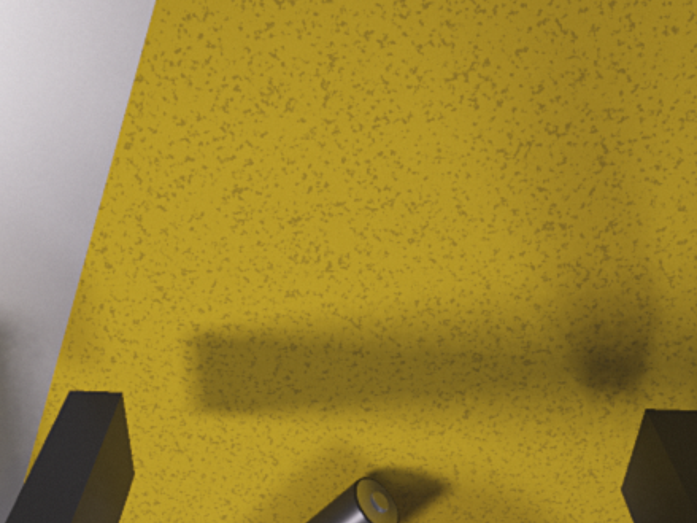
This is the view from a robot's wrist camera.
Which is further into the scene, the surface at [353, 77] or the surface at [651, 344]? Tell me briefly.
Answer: Farther: the surface at [651, 344]
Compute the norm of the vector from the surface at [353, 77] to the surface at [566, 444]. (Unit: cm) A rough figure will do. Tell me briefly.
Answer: approx 10cm
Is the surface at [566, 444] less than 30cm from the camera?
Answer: yes
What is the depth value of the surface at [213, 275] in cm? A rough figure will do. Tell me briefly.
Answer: It's about 16cm away.
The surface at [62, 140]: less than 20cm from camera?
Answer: yes
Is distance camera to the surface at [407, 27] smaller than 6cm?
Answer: no
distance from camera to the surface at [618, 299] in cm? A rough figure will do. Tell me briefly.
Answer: The depth is 16cm.
